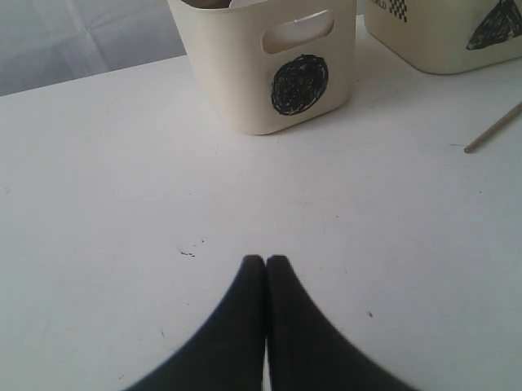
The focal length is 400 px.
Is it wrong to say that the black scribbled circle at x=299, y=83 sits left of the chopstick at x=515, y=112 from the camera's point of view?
No.
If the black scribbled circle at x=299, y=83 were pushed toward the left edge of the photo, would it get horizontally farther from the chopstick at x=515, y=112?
Yes.
